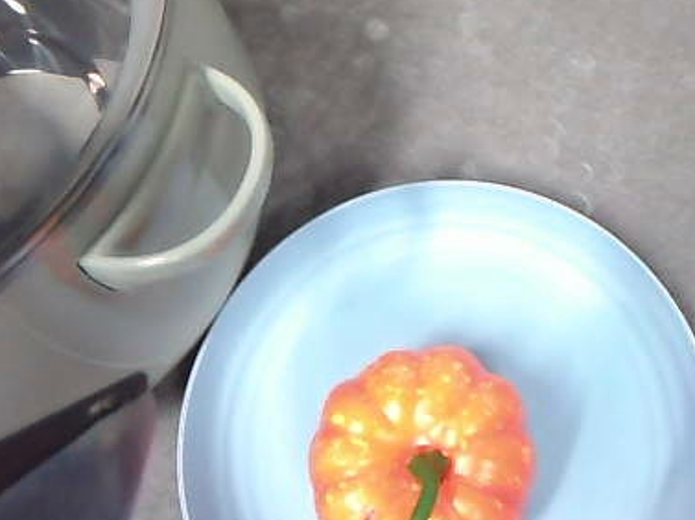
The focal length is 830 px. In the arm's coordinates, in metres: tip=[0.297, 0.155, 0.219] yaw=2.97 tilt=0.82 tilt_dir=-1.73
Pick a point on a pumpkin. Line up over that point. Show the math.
Pumpkin: pixel (419, 461)
Where the gripper would land: (448, 517)
Gap right in the image ~ -0.010 m
Gap up in the image ~ 0.017 m
Image right, in the arm's axes = (cos(yaw), sin(yaw)) = (cos(2.97), sin(2.97)) = (-0.985, 0.171)
Image up, in the arm's axes = (-sin(yaw), cos(yaw)) = (-0.171, -0.985)
Move = gap right * image right + gap up * image up = -0.010 * (-0.985, 0.171) + 0.017 * (-0.171, -0.985) = (0.007, -0.018) m
New position = tip + move = (0.297, 0.155) + (0.007, -0.018) = (0.304, 0.137) m
Distance to move = sqrt(0.007**2 + (-0.018)**2) = 0.019 m
Lined up already (within 0.02 m)? 0.019 < 0.02, so yes
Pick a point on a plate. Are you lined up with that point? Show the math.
Plate: pixel (581, 314)
Where the gripper would land: (448, 517)
Gap right in the image ~ 0.054 m
Gap up in the image ~ 0.086 m
Image right, in the arm's axes = (cos(yaw), sin(yaw)) = (cos(2.97), sin(2.97)) = (-0.985, 0.171)
Image up, in the arm's axes = (-sin(yaw), cos(yaw)) = (-0.171, -0.985)
Move = gap right * image right + gap up * image up = 0.054 * (-0.985, 0.171) + 0.086 * (-0.171, -0.985) = (-0.068, -0.075) m
New position = tip + move = (0.297, 0.155) + (-0.068, -0.075) = (0.229, 0.080) m
Distance to move = sqrt((-0.068)**2 + (-0.075)**2) = 0.101 m
Lined up (within 0.02 m)? 0.101 >= 0.02, so no
